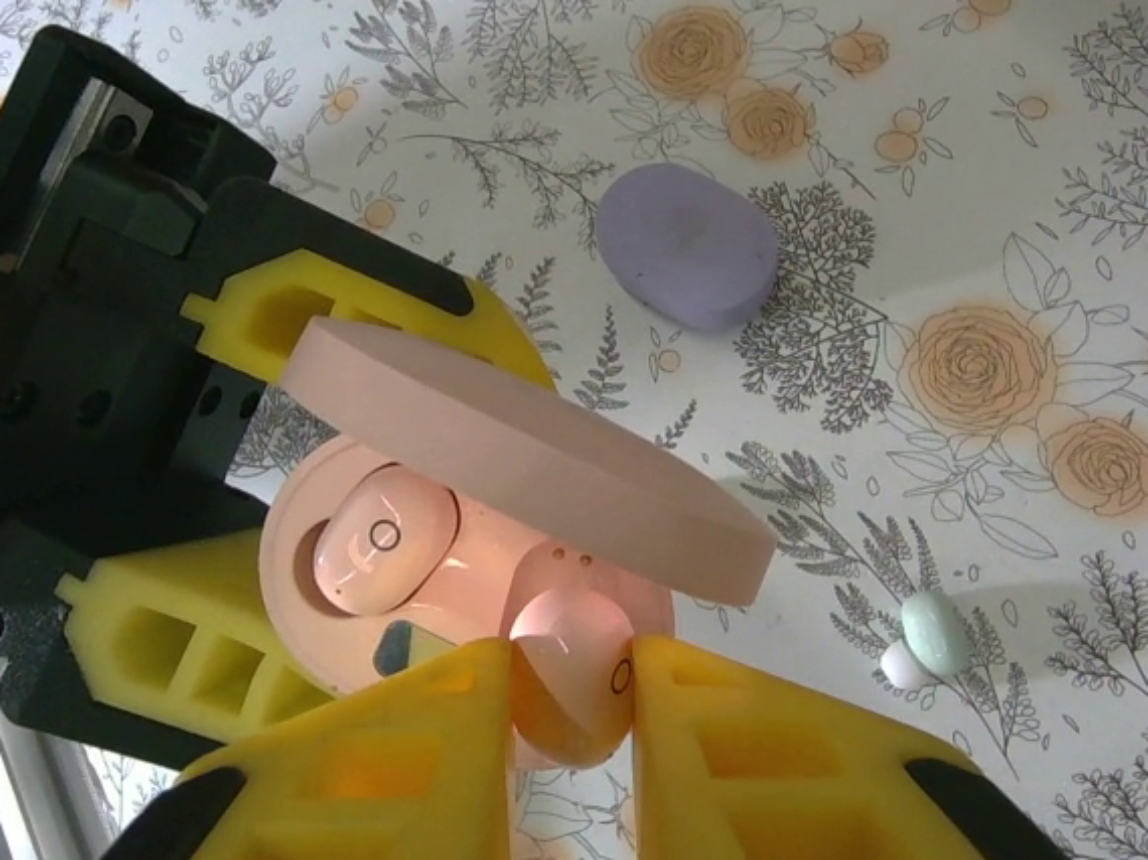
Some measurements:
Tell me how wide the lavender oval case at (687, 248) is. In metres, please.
roughly 0.060 m
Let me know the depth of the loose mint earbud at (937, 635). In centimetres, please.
roughly 20.3 cm
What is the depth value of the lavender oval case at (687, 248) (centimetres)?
roughly 23.6 cm
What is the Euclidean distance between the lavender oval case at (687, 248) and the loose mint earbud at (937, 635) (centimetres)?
roughly 12.6 cm
